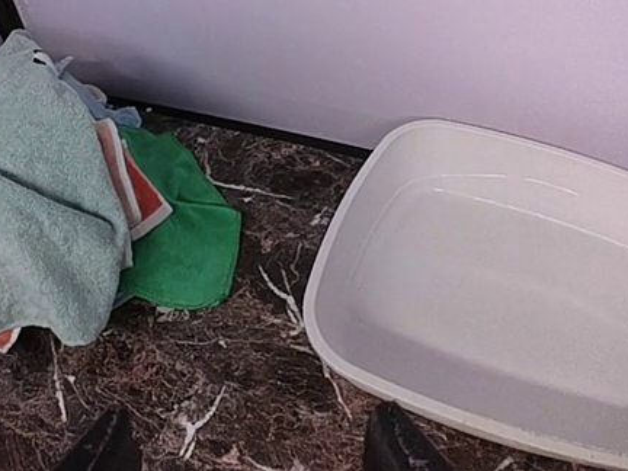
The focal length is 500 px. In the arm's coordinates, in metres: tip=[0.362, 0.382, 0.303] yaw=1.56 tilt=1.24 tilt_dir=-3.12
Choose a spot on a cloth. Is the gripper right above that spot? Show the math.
Cloth: at (16, 224)
Going straight down, the gripper lands: below the image
Error right in the image ≈ -0.190 m
Error up in the image ≈ 0.186 m
Image right, in the arm's axes = (cos(yaw), sin(yaw)) = (cos(1.56), sin(1.56)) = (0.011, 1.000)
Image up, in the arm's axes = (-sin(yaw), cos(yaw)) = (-1.000, 0.011)
Move = error right * image right + error up * image up = -0.190 * (0.011, 1.000) + 0.186 * (-1.000, 0.011) = (-0.188, -0.188) m
New position = tip + move = (0.362, 0.382) + (-0.188, -0.188) = (0.174, 0.194) m
Distance to move = sqrt((-0.188)^2 + (-0.188)^2) = 0.266 m
Lined up (within 0.02 m)? 0.266 >= 0.02, so no
